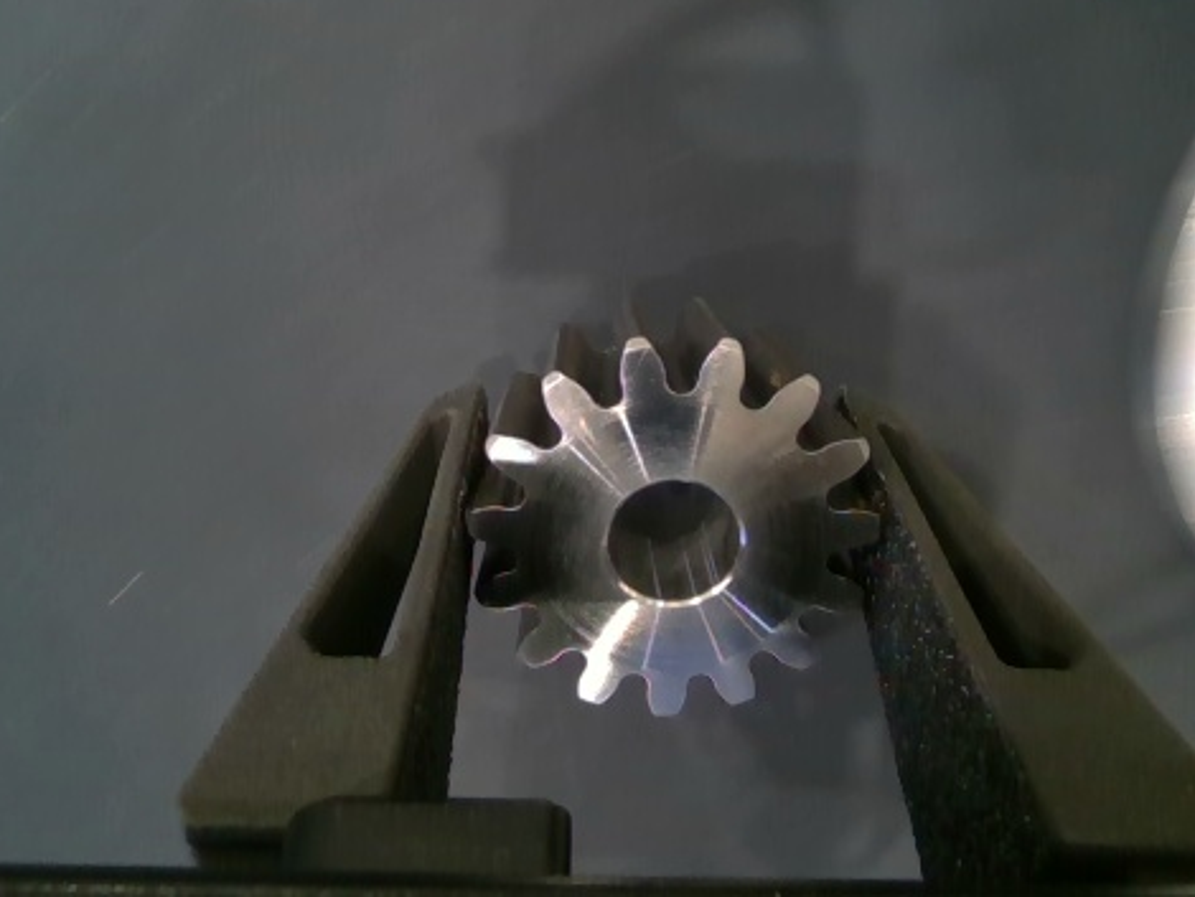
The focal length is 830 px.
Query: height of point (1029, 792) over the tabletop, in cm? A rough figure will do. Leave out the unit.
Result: 9
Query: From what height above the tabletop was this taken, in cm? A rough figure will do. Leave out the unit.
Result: 15
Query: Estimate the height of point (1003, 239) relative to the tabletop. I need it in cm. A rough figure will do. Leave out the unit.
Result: 0
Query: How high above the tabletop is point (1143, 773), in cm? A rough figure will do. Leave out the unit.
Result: 9
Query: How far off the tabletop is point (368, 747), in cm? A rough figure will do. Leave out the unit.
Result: 9
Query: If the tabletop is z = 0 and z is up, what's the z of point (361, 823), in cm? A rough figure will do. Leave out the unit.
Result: 10
